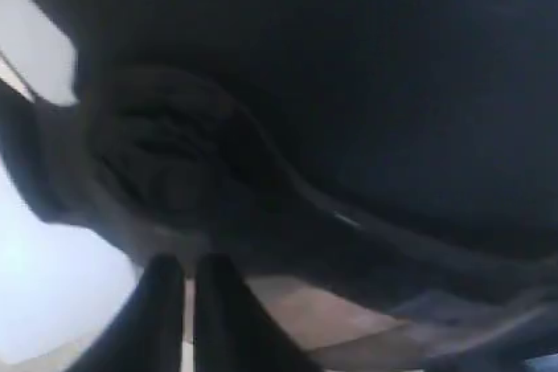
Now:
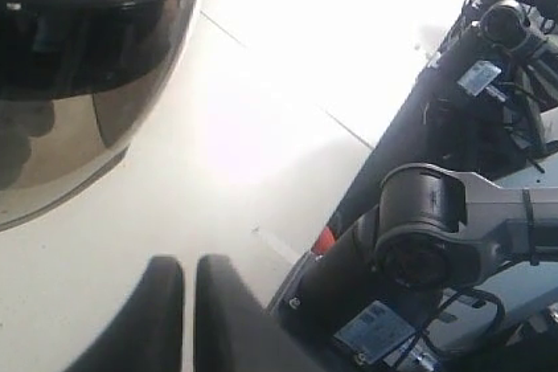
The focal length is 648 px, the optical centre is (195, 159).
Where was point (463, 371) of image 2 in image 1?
out of view
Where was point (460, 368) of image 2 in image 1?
out of view
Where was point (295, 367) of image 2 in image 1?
on the gripper
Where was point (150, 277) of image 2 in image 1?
on the gripper
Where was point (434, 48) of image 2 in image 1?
out of view
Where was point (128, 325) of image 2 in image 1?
on the gripper
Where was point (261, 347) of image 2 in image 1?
on the gripper
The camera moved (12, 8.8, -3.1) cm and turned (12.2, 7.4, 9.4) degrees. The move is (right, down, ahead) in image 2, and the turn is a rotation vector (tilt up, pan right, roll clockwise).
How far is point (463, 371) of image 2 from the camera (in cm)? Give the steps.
In image 1: out of view, so can't triangulate
Estimated depth ≈ 58.8 cm
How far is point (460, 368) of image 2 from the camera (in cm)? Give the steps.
In image 1: out of view, so can't triangulate
Estimated depth ≈ 58.8 cm
